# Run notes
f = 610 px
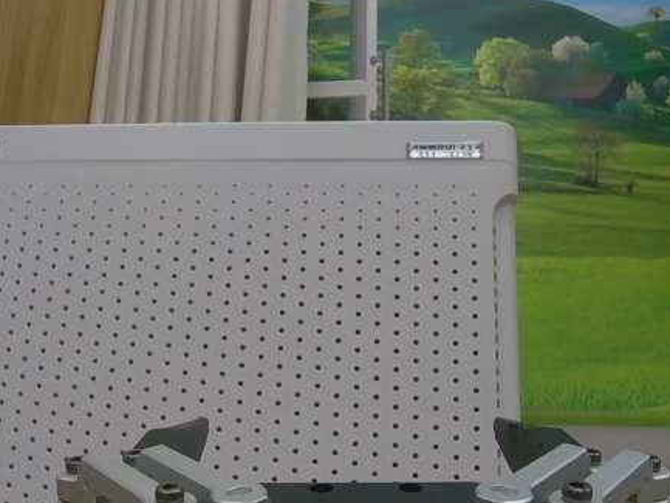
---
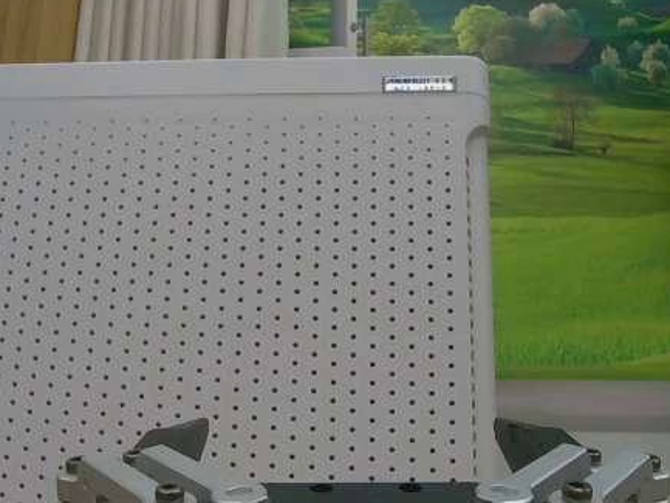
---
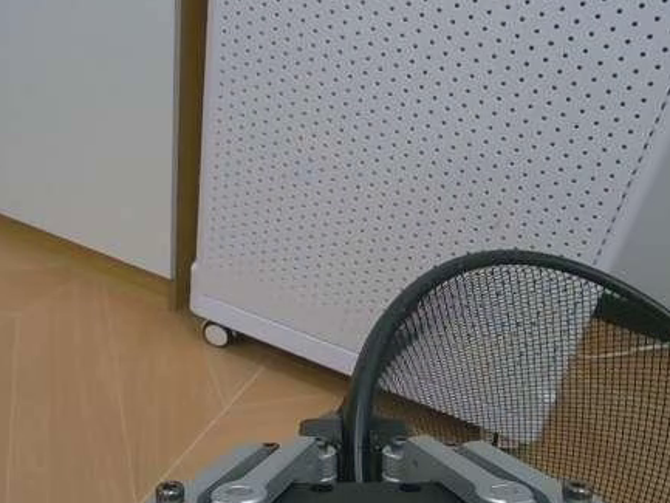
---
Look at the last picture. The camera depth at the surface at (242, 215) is 87 cm.
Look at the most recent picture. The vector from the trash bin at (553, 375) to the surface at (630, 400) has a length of 37 cm.
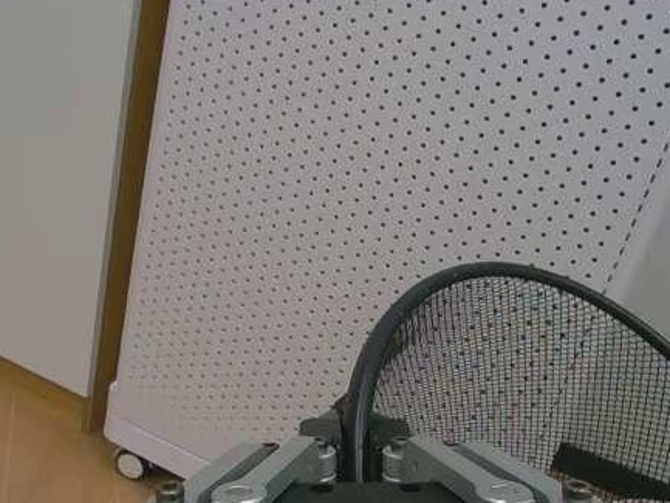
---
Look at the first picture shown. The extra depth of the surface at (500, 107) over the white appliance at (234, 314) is 60 cm.
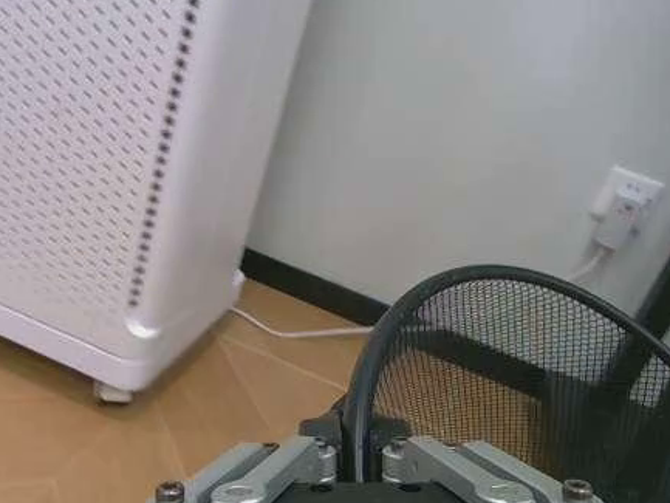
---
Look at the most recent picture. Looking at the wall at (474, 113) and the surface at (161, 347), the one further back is the wall at (474, 113).
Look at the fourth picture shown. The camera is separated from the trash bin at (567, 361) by 61 cm.
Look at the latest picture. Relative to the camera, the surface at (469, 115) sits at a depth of 104 cm.
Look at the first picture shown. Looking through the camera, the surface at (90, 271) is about 57 cm away.
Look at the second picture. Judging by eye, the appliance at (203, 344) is 54 cm from the camera.
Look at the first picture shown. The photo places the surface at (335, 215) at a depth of 57 cm.
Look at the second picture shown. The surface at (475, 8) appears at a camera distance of 121 cm.
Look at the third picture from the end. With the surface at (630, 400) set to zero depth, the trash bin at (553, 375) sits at -27 cm.
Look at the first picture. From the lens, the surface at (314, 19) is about 123 cm away.
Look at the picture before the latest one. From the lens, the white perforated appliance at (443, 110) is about 60 cm away.
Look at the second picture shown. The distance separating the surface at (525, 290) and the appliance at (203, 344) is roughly 69 cm.
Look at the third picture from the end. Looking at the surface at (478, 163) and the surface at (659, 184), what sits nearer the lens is the surface at (478, 163).
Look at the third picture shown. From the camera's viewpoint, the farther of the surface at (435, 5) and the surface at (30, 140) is the surface at (30, 140).
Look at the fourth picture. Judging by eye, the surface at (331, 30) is 62 cm from the camera.
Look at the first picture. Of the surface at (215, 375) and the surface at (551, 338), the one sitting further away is the surface at (551, 338).
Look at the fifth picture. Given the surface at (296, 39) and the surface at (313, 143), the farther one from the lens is the surface at (313, 143).
